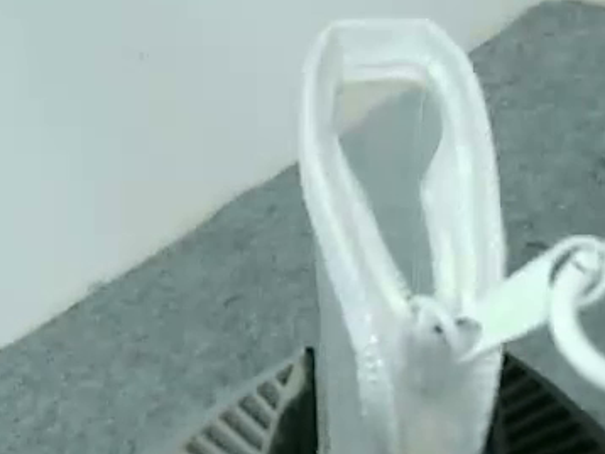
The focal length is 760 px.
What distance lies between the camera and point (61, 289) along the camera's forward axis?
50.2 cm

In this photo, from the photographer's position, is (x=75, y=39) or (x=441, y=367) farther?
(x=75, y=39)

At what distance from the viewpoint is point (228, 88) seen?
53.0 centimetres

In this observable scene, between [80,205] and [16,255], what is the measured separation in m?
0.048

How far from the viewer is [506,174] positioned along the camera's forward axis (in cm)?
45.2

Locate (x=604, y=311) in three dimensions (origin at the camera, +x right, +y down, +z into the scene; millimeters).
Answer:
(142, 40, 346)

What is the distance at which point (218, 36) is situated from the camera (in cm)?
51.3

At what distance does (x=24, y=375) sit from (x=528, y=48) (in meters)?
0.418

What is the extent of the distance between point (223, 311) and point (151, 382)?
0.055 meters

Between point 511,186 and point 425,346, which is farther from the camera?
point 511,186

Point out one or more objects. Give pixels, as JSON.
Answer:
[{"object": "slider", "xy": [433, 329]}]

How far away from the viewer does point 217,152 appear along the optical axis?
0.540m

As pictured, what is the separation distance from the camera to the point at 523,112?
0.503m

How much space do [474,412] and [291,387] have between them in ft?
0.096

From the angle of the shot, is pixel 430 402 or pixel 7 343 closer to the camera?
pixel 430 402

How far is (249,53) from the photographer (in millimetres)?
530

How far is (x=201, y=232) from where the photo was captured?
0.512m

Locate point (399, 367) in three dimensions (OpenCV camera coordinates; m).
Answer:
(0.014, 0.021, 0.112)
